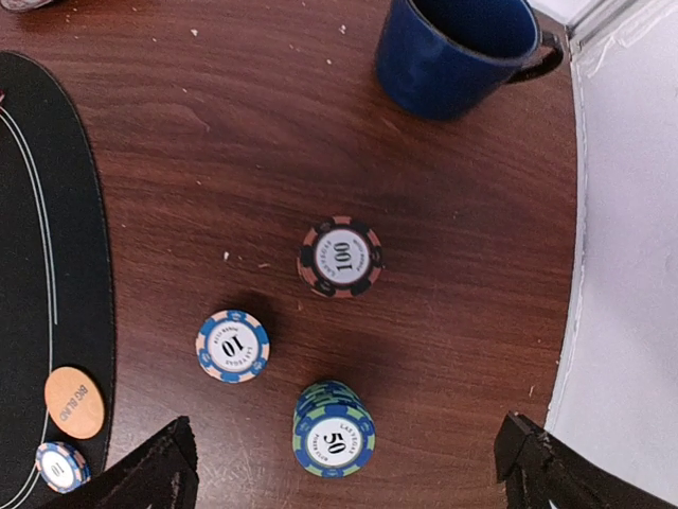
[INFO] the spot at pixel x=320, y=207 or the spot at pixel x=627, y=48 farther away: The spot at pixel x=627, y=48.
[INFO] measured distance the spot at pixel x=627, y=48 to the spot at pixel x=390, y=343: 380 mm.
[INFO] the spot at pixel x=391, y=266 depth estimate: 219 mm.
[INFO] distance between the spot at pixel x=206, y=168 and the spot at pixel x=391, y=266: 131 mm.
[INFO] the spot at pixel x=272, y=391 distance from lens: 199 mm.
